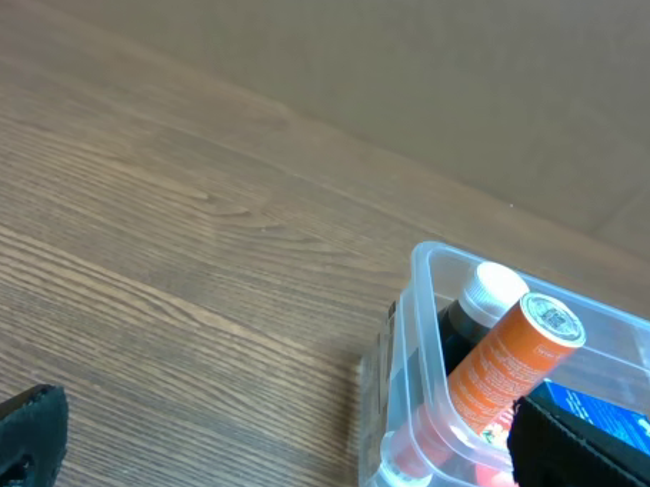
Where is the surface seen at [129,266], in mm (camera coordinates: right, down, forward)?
(-133, 15, 304)

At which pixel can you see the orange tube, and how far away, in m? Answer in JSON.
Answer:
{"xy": [507, 359], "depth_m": 0.188}

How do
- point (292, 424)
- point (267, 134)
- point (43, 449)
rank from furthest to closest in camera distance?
point (267, 134) → point (292, 424) → point (43, 449)

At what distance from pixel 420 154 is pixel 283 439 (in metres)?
0.453

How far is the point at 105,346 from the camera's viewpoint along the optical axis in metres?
0.254

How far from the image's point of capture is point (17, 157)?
339mm

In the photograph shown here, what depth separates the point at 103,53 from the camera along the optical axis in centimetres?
51.9

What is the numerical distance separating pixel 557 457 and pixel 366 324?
27.1cm

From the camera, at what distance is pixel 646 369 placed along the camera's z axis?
0.321 meters

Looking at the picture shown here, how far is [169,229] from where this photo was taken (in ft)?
1.133

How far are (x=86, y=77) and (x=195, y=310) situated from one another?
1.044ft

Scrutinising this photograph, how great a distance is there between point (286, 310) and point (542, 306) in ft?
0.598

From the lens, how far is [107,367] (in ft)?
0.803

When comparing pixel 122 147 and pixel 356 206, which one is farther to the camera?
pixel 356 206

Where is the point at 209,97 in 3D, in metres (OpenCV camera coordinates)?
(-0.136, -0.171, 0.536)

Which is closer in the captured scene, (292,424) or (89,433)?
(89,433)

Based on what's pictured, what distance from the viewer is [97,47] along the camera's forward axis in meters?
0.527

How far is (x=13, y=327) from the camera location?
0.240 m
